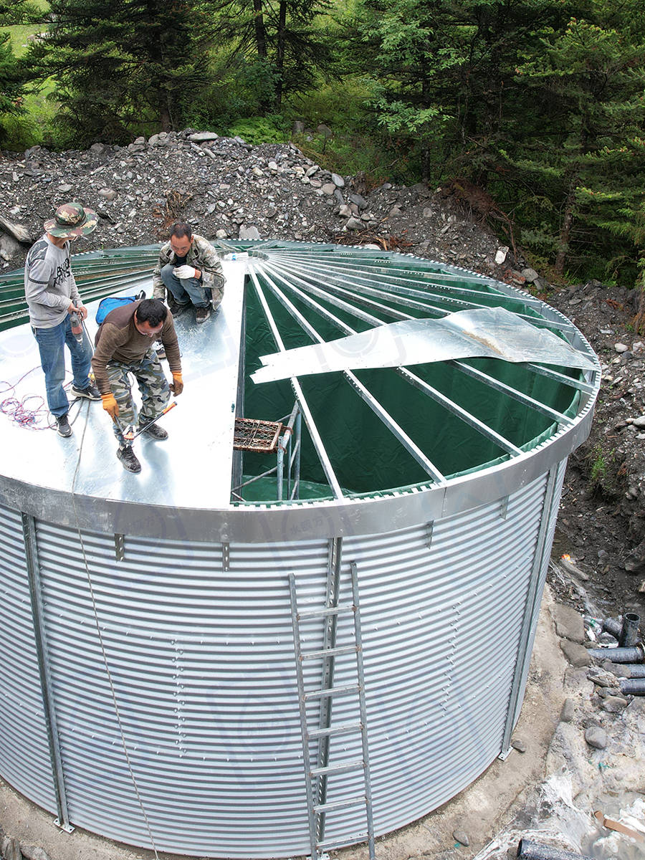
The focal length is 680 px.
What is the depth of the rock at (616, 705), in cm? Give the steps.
Endpoints: (601, 703), (627, 706)
Physical size ~ 37.5 cm
Apparent size = sqrt((627 - 601)**2 + (706 - 703)**2) = 26 px
Depth = focal length * physical size / apparent size = 680 * 37.5 / 26 = 980.8 cm
